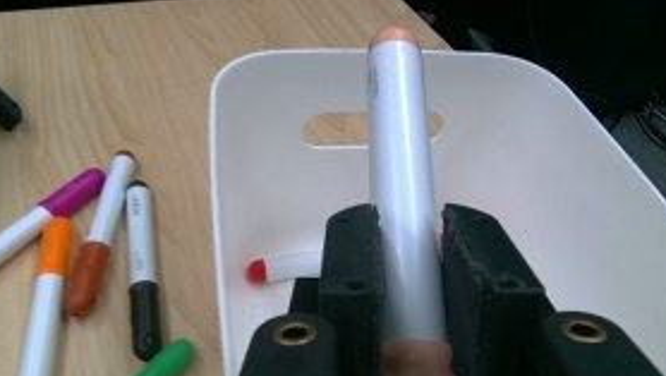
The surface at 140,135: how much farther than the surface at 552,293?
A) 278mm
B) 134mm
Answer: B
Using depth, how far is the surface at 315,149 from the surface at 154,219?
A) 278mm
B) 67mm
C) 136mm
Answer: C
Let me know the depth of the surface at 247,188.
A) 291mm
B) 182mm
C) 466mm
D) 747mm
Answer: A
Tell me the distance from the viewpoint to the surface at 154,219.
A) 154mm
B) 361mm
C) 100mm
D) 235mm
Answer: B
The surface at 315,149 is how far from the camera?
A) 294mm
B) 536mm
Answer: A
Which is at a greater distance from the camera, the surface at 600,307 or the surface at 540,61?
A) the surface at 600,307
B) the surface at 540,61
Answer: B
